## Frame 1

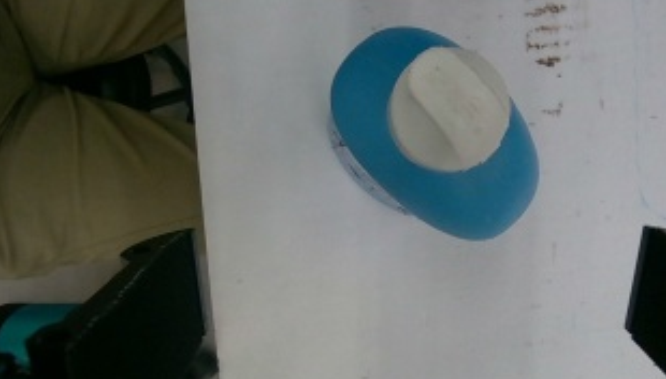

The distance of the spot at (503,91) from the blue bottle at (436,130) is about 22 millimetres.
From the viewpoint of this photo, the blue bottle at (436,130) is 117 millimetres away.
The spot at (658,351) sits 86 millimetres from the camera.
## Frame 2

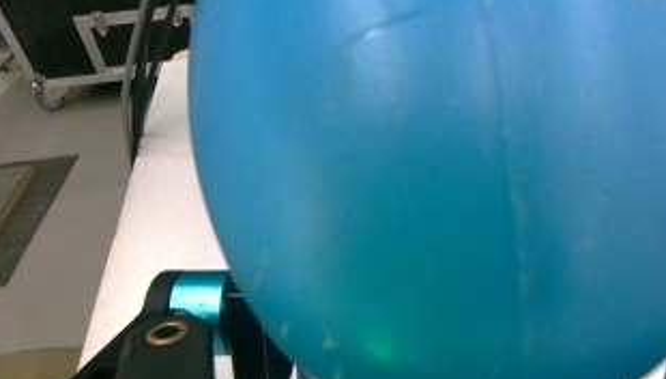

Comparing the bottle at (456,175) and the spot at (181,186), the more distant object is the spot at (181,186).
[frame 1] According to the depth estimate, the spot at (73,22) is 453 millimetres from the camera.
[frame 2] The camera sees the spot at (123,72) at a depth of 1696 millimetres.
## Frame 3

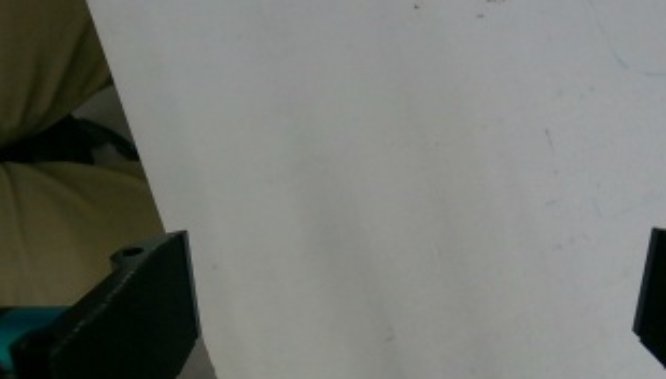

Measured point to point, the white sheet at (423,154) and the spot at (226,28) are 140 millimetres apart.
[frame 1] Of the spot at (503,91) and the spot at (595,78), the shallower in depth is the spot at (503,91).
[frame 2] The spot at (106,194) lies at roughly 1345 millimetres from the camera.
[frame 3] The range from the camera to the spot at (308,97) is 285 millimetres.
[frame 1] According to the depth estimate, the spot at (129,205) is 437 millimetres from the camera.
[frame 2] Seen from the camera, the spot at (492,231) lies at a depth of 46 millimetres.
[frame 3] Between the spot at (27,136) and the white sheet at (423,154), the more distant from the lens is the spot at (27,136).
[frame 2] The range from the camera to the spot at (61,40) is 1621 millimetres.
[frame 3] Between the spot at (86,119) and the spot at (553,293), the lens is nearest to the spot at (553,293).
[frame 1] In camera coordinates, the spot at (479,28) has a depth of 313 millimetres.
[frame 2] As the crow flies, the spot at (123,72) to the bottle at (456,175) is 1852 millimetres.
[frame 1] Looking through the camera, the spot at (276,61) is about 313 millimetres away.
